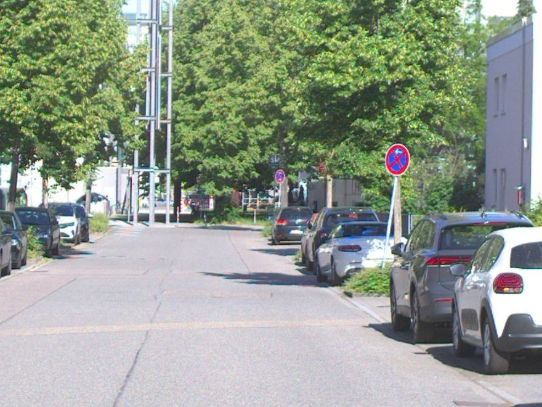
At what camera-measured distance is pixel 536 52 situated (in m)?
79.4

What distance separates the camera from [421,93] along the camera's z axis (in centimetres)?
4116

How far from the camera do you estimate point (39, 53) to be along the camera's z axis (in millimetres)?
56646

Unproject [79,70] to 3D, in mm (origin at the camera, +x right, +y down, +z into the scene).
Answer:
(-5018, -3461, 55383)

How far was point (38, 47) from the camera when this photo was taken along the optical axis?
185ft

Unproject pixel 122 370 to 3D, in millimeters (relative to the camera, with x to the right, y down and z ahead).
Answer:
(-1508, 1682, 21408)

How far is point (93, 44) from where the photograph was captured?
182ft

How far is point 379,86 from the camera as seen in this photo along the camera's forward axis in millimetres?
39899

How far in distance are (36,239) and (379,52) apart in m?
15.0

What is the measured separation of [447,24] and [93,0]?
60.7ft

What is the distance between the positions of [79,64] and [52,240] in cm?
523

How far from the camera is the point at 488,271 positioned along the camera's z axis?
2362 centimetres

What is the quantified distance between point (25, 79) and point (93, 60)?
1978 millimetres

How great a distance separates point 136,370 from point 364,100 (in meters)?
19.9

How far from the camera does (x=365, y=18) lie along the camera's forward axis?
4084 cm

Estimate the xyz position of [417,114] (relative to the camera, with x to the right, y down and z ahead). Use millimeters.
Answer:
(2830, -1704, 40794)

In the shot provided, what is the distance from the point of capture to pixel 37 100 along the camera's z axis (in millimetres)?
54817
